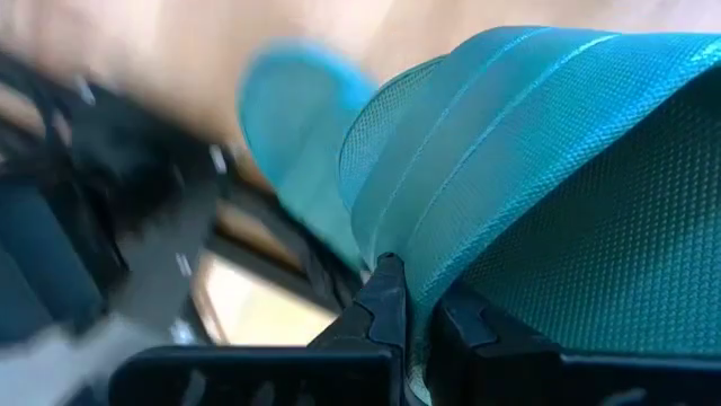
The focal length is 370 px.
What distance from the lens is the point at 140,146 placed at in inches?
10.05

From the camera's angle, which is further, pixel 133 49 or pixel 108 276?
pixel 133 49

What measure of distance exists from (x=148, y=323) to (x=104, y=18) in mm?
253

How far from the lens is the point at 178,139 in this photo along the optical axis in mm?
268

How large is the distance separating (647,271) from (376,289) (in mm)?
92

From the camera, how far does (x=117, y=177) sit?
22.7 centimetres

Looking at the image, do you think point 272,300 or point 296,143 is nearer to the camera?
point 296,143

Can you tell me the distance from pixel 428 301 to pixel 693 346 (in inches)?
3.72

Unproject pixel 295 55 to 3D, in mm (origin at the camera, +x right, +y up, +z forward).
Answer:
(-45, 99, 239)

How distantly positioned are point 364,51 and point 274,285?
0.201m

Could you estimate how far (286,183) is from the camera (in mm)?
264

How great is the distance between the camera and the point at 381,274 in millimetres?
88

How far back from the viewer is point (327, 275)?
291 mm

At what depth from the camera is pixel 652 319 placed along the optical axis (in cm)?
11.2

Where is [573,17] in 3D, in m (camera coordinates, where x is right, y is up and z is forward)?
(0.123, 0.110, 0.210)

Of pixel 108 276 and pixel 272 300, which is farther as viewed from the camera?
pixel 272 300

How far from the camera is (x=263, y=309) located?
12.83 inches

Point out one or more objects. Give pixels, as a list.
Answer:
- green strap (541, 193)
